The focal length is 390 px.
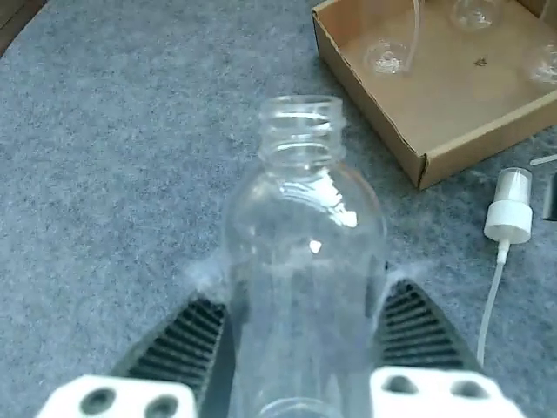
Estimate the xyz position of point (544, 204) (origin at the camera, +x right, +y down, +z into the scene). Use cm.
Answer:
(14.7, -0.2, 21.8)

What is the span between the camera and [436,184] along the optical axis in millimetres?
246

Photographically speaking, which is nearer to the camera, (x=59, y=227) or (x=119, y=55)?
(x=59, y=227)

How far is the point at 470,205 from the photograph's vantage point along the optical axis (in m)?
0.236

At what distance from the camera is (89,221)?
298mm

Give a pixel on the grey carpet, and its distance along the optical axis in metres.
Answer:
(105, 174), 0.308 metres

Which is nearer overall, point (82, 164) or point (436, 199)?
point (436, 199)

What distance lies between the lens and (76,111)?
13.46 inches

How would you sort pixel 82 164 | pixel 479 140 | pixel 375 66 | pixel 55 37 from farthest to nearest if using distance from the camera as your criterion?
1. pixel 55 37
2. pixel 82 164
3. pixel 375 66
4. pixel 479 140

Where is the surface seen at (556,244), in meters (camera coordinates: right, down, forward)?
(0.151, 0.020, 0.215)

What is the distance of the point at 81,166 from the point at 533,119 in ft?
1.050

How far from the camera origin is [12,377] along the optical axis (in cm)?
27.1

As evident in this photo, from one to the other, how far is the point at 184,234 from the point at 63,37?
0.836 feet

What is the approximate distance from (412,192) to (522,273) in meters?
0.074

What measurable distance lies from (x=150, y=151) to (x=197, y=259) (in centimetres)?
9.7

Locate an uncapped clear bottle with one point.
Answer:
[300, 200]

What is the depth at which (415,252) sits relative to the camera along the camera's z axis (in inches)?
9.15

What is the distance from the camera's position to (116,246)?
0.284m

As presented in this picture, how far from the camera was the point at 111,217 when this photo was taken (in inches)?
11.56
